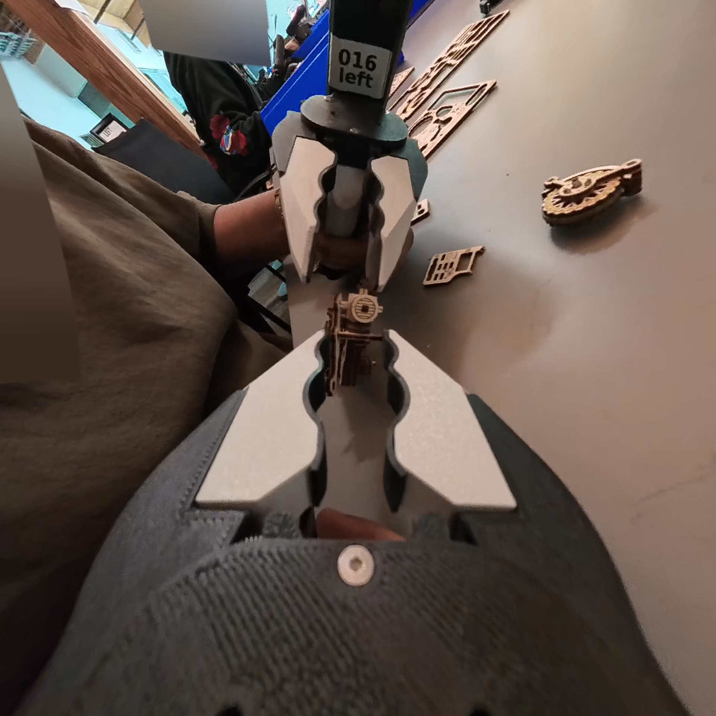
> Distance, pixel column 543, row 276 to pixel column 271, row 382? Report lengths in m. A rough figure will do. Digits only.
0.16
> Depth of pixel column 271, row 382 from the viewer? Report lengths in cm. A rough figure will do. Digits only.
10
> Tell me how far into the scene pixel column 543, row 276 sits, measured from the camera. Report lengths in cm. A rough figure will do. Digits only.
17
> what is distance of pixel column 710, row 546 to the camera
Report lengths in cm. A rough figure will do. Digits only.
9
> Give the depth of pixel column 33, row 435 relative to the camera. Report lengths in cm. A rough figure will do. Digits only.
15
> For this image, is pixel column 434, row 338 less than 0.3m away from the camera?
yes
